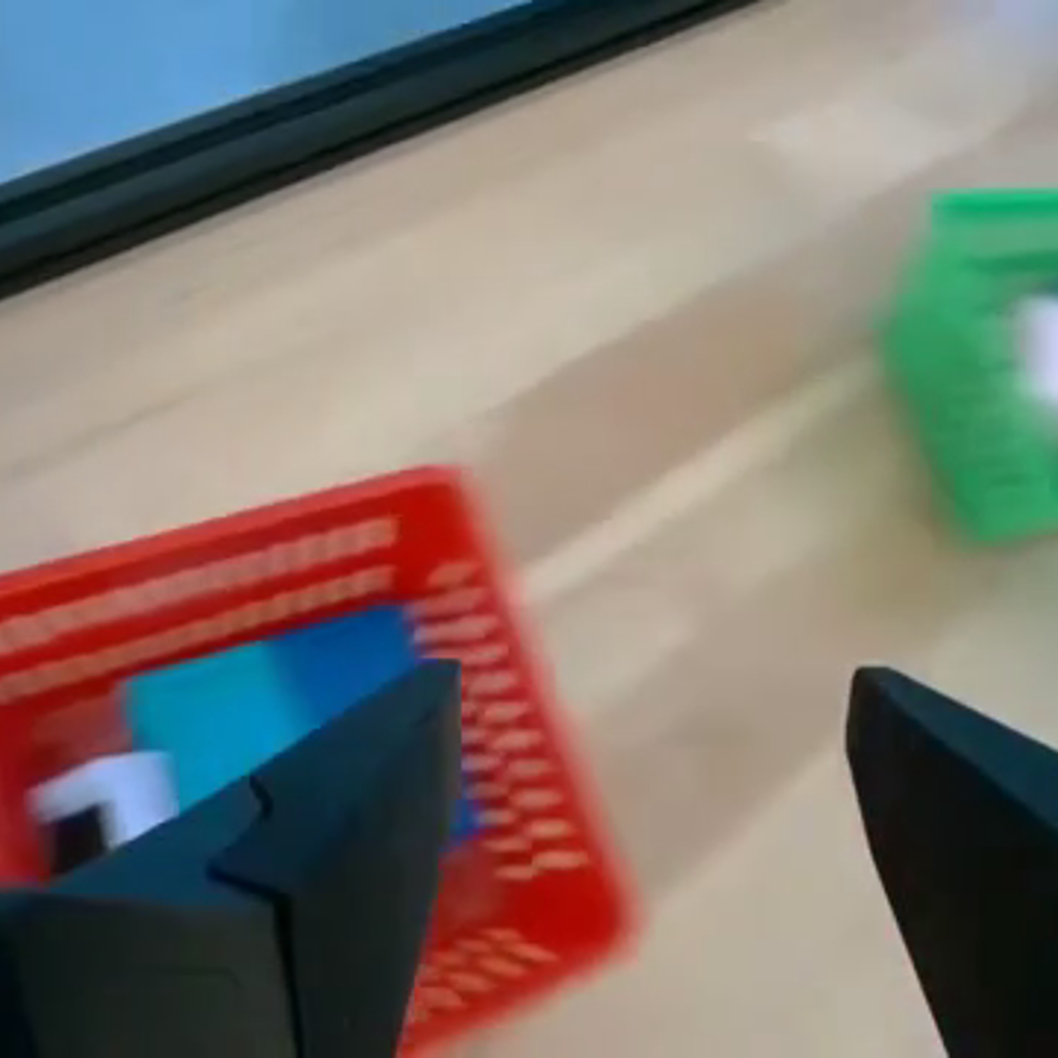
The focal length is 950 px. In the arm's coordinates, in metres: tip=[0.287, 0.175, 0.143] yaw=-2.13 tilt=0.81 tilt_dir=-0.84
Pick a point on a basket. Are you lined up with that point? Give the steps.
Basket: pixel (1009, 236)
Where the gripper would land if lowered vertically: (438, 849)
Error right in the image: about 0.171 m
Error up in the image: about 0.194 m
Image right, in the arm's axes = (cos(yaw), sin(yaw)) = (cos(-2.13), sin(-2.13)) = (-0.531, -0.848)
Image up, in the arm's axes = (-sin(yaw), cos(yaw)) = (0.848, -0.531)
Move = error right * image right + error up * image up = 0.171 * (-0.531, -0.848) + 0.194 * (0.848, -0.531) = (0.074, -0.248) m
Goal = tip + move = (0.287, 0.175) + (0.074, -0.248) = (0.361, -0.073) m
Length of the move = sqrt(0.074^2 + (-0.248)^2) = 0.259 m
Lined up (within 0.02 m)? 0.259 >= 0.02, so no
